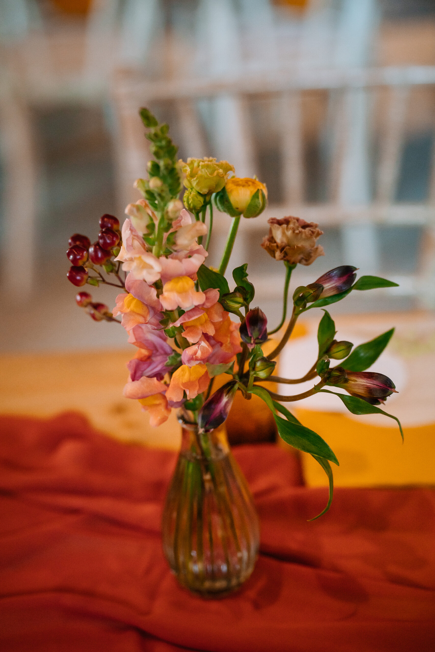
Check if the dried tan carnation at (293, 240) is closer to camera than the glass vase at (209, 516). Yes.
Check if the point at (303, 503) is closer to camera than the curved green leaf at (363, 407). No.
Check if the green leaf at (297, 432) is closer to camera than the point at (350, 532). Yes.
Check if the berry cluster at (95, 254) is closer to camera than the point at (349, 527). Yes.
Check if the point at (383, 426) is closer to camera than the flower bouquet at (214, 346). No.
